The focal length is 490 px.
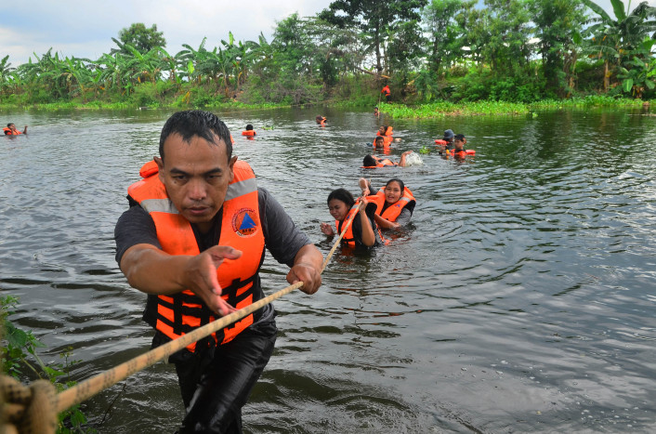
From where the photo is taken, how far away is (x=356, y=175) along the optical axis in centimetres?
1155

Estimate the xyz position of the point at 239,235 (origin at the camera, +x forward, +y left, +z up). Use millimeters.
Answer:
(2367, 429, -90)

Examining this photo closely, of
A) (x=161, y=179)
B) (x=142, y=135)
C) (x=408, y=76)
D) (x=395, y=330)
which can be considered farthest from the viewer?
(x=408, y=76)

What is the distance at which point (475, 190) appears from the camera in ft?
32.0

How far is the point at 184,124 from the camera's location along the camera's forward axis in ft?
6.90

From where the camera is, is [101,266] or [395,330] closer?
[395,330]

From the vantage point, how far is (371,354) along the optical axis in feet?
13.1

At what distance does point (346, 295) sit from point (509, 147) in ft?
37.3

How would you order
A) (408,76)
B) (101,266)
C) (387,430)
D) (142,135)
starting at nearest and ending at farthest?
(387,430), (101,266), (142,135), (408,76)

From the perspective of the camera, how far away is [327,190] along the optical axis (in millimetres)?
10172

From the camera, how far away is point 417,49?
1453 inches

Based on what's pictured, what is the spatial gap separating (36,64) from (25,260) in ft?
188

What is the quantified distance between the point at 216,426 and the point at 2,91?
67874mm

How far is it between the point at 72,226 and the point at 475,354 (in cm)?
648

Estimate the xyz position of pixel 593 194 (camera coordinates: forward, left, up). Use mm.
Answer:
(8953, -4849, 408)

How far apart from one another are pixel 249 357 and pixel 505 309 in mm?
3212

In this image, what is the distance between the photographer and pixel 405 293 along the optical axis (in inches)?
207

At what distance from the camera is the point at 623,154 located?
12734mm

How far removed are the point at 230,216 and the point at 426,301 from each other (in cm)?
316

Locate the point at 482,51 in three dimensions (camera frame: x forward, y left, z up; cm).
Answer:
(3494, -1103, 1180)

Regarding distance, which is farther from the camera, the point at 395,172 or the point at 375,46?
the point at 375,46

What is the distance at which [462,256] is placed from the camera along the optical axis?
6.24 m

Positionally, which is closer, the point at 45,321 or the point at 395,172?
the point at 45,321
